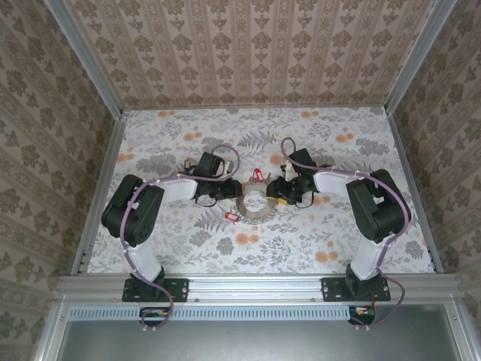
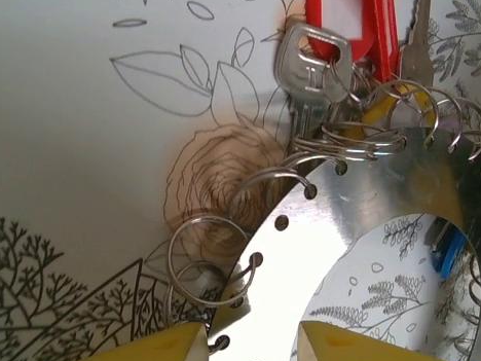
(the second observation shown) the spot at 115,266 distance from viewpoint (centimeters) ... 9.1
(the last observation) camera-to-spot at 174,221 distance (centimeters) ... 9.9
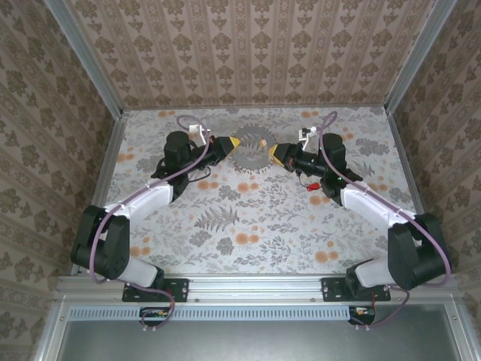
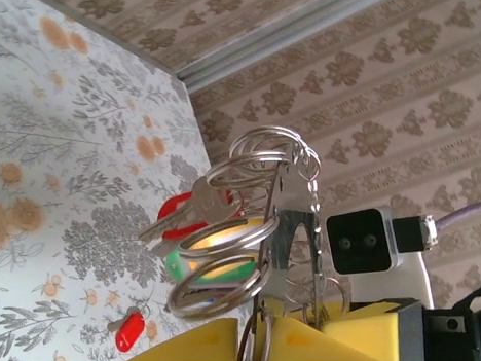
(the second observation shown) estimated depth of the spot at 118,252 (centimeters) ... 9.1
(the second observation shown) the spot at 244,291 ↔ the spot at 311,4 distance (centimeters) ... 8.5
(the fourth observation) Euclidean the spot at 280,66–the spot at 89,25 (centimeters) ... 36.5
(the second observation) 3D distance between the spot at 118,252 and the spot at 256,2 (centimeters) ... 7.5
